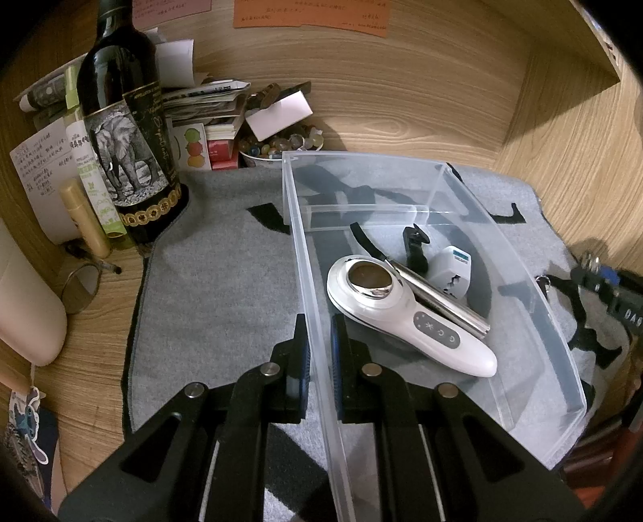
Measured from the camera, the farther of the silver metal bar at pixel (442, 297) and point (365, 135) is point (365, 135).
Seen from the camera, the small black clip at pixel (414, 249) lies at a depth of 8.4 in.
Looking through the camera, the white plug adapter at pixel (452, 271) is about 6.7 in away.
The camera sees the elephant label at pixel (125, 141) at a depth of 4.6 in.
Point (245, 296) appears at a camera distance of 7.2 in.
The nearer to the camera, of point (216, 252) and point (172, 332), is point (172, 332).
